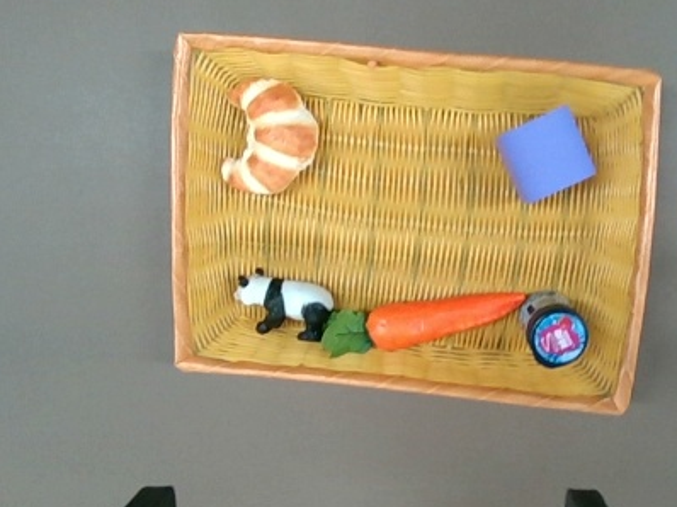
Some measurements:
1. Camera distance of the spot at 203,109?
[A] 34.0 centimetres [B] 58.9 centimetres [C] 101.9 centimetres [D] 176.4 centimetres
B
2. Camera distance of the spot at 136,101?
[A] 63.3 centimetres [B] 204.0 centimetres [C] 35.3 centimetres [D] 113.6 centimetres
A
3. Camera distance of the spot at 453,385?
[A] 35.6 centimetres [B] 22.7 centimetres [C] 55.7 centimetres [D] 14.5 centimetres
C
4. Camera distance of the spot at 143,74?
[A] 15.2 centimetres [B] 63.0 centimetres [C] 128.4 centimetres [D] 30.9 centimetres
B
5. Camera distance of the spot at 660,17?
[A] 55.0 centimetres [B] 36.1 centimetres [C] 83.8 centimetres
A
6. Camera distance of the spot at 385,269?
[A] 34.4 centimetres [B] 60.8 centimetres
B
